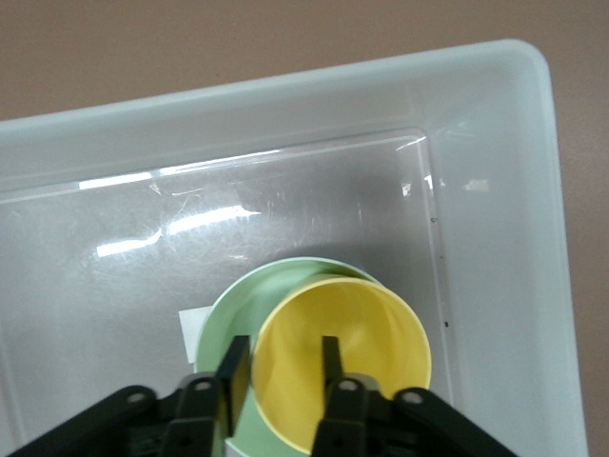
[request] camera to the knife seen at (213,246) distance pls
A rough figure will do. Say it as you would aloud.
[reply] No knife in view.
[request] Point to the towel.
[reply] No towel in view.
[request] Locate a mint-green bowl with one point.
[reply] (228,323)
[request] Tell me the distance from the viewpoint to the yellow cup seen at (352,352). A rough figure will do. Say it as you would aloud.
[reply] Twenty-two centimetres.
